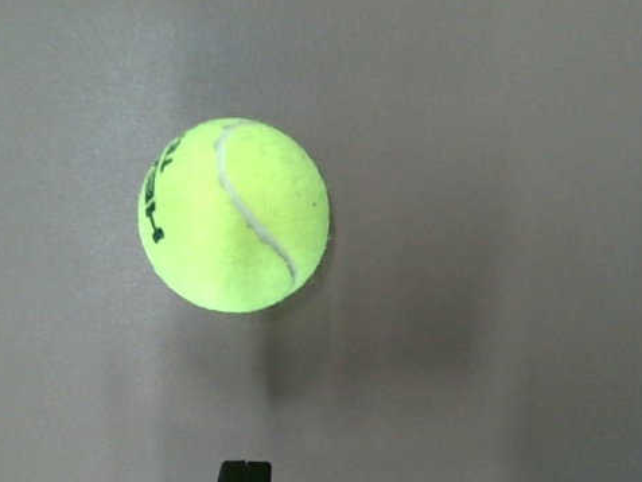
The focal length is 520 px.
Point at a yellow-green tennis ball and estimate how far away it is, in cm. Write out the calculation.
Location: (233, 201)
Endpoints: (234, 119), (234, 311)
Apparent size = 311 − 119 = 192 px
Physical size ≈ 6.2 cm
Depth = focal length × physical size / apparent size = 520 × 6.2 / 192 = 16.8 cm
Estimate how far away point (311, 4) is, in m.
0.20
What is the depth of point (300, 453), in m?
0.23
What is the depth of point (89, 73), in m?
0.20
